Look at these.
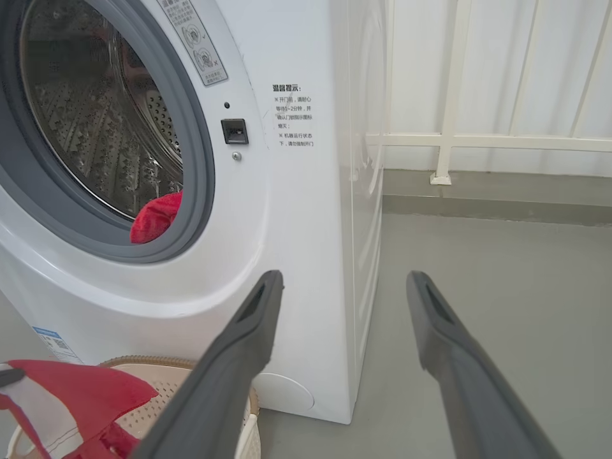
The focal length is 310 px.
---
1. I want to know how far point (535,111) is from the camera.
104.3 cm
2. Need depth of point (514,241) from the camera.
90.0 cm
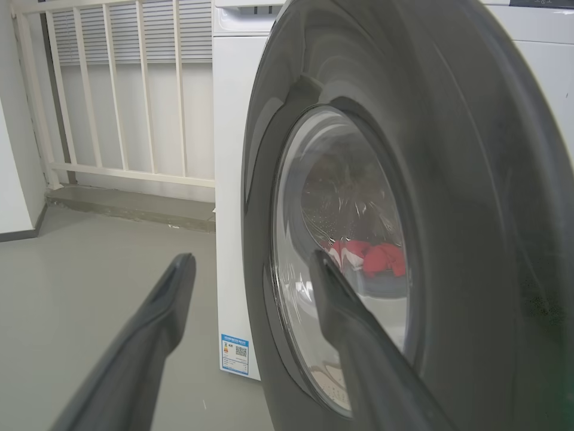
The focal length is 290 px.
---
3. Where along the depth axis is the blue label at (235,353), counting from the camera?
65.1 cm
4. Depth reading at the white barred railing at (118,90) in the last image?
142.0 cm
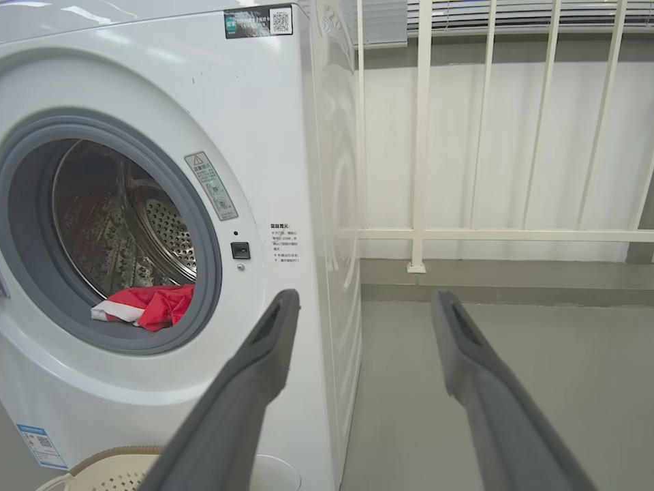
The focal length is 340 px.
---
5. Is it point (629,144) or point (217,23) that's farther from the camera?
Point (629,144)
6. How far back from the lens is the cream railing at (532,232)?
122.0 cm
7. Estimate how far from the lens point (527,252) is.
136.7 cm
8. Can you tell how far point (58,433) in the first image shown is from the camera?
28.0 cm
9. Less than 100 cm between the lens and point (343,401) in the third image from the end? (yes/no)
Yes
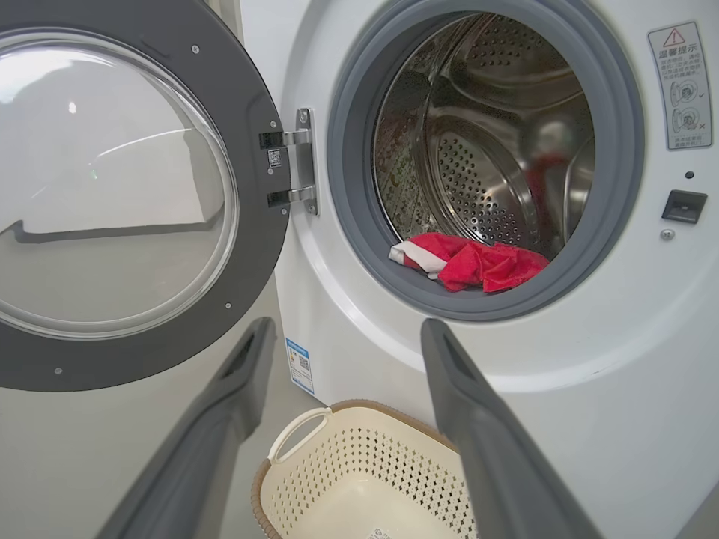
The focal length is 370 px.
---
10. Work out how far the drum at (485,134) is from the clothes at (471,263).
36.5 cm
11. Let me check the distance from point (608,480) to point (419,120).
66.8 cm
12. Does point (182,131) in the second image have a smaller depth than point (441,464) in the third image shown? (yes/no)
No
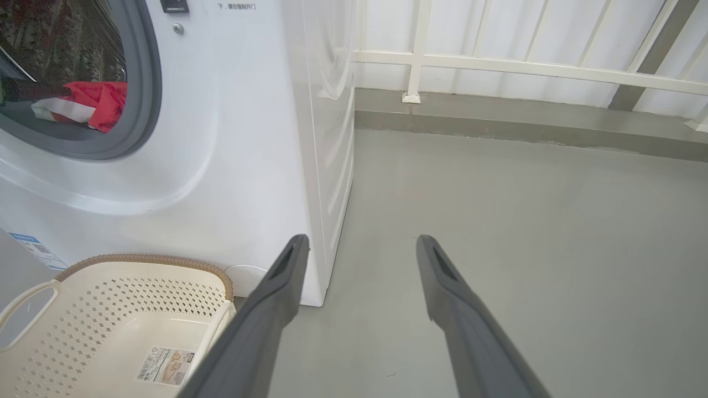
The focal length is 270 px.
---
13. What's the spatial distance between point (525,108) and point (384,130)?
60.1 cm
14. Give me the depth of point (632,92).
109.7 cm
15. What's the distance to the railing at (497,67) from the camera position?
102.0 cm
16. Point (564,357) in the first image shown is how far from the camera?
54.4 cm
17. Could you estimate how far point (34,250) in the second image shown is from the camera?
121.5 cm
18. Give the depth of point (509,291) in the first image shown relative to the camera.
71.9 cm
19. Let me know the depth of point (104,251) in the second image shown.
124.0 cm
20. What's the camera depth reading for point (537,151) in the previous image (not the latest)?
66.6 cm
